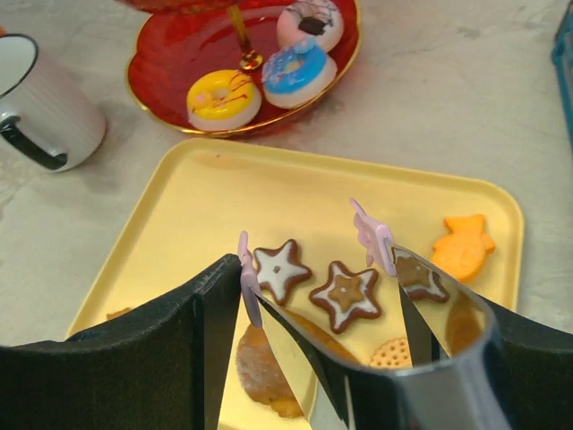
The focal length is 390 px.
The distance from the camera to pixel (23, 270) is 0.363 metres.
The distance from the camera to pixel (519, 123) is 0.311 metres.
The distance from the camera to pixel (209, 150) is 0.372 metres.
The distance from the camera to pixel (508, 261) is 0.257 metres.
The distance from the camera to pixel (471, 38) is 0.367 metres.
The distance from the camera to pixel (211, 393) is 0.105 metres.
